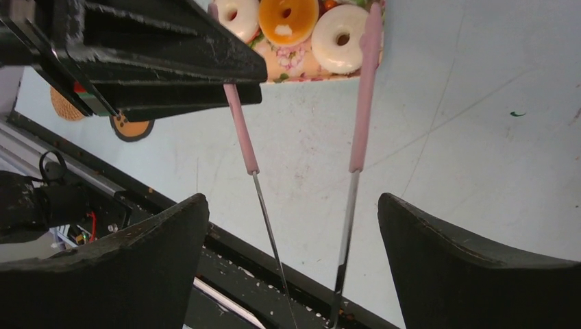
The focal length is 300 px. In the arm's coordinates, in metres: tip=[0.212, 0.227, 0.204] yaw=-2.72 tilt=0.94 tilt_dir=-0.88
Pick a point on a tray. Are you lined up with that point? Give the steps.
Tray: pixel (293, 66)
Going straight down, the gripper lands at: (354, 182)
Gap right in the picture ≈ -0.071 m
Gap up in the picture ≈ 0.138 m
Picture right, in the arm's axes = (cos(yaw), sin(yaw)) = (cos(-2.72), sin(-2.72)) = (-0.912, -0.409)
Picture up, in the arm's axes = (-sin(yaw), cos(yaw)) = (0.409, -0.912)
Move = gap right · picture right + gap up · picture up = -0.071 · (-0.912, -0.409) + 0.138 · (0.409, -0.912) = (0.121, -0.097) m
New position = tip + move = (0.212, 0.227) + (0.121, -0.097) = (0.333, 0.130) m
Length of the move = √(0.121² + (-0.097)²) = 0.155 m
Lined up (within 0.02 m)? 0.155 ≥ 0.02, so no
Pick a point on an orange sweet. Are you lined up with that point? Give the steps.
Orange sweet: pixel (287, 16)
Going straight down, the gripper lands at: (354, 182)
Gap right in the picture ≈ -0.065 m
Gap up in the picture ≈ 0.184 m
Picture right, in the arm's axes = (cos(yaw), sin(yaw)) = (cos(-2.72), sin(-2.72)) = (-0.912, -0.409)
Picture up, in the arm's axes = (-sin(yaw), cos(yaw)) = (0.409, -0.912)
Move = gap right · picture right + gap up · picture up = -0.065 · (-0.912, -0.409) + 0.184 · (0.409, -0.912) = (0.135, -0.141) m
New position = tip + move = (0.212, 0.227) + (0.135, -0.141) = (0.347, 0.086) m
Length of the move = √(0.135² + (-0.141)²) = 0.195 m
Lined up (within 0.02 m)? 0.195 ≥ 0.02, so no
